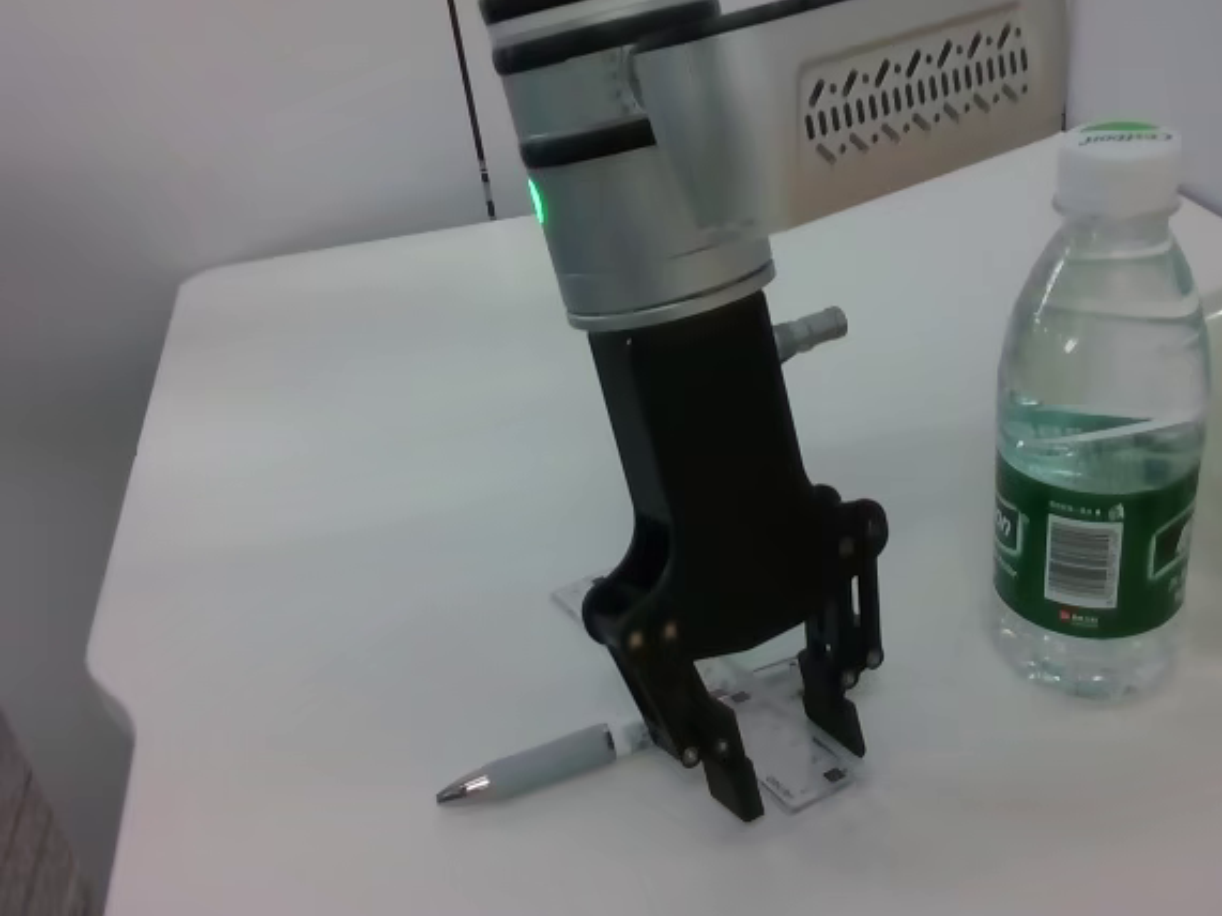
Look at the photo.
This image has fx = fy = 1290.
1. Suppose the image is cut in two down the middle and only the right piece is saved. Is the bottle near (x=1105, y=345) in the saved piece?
yes
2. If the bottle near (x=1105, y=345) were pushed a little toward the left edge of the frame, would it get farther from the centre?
no
